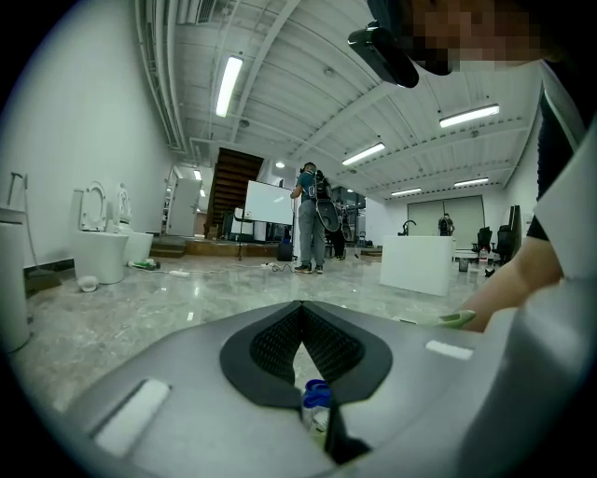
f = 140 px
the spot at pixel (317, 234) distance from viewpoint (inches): 79
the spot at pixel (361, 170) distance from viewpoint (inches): 151
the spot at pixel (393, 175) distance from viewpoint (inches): 161
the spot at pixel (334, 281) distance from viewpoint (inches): 61
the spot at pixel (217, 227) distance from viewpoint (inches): 156
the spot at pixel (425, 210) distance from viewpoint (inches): 198
